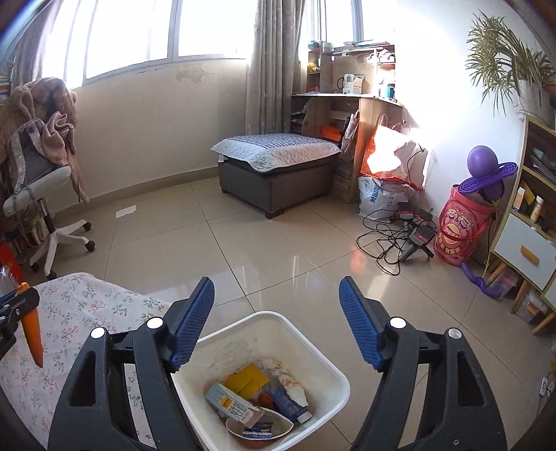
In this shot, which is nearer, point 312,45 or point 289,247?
point 289,247

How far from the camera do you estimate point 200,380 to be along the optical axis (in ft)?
1.058

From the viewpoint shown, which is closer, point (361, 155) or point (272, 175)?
point (272, 175)

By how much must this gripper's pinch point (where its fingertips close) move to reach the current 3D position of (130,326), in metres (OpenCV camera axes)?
(-0.268, 0.144, 0.159)

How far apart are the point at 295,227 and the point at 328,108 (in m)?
1.165

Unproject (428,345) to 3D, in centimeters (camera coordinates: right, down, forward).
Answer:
(6.2, 4.9, 6.2)

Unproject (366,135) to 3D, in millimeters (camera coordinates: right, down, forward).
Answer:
(527, -549, 1122)

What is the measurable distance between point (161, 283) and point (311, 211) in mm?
878

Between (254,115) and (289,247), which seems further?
(254,115)

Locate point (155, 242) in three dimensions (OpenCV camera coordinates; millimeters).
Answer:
(-623, 81, 963)

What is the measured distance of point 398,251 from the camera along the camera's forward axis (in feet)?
2.973

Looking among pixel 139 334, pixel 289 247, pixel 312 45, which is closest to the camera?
pixel 139 334

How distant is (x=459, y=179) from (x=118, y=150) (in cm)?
232.3

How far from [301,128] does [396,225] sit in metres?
1.041

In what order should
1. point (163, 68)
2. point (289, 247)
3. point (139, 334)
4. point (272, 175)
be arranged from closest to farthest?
point (139, 334) < point (289, 247) < point (272, 175) < point (163, 68)

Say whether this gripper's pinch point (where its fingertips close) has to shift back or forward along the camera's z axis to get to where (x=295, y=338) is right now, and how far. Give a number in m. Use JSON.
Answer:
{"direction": "forward", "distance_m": 0.189}

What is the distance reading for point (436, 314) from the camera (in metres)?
0.582

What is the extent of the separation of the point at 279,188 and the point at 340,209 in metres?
0.428

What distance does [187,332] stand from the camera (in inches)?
3.05

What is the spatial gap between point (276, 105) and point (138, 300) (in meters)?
1.604

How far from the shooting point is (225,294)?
28.26 inches

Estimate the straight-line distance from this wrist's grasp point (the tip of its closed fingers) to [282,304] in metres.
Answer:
0.596

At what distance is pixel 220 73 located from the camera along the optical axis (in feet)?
4.504

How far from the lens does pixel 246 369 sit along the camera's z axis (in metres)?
0.384

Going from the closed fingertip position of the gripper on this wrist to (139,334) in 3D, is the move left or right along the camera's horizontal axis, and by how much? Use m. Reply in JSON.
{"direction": "left", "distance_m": 0.056}

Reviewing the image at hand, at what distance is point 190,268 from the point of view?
82.4 cm

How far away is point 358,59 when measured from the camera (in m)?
1.237
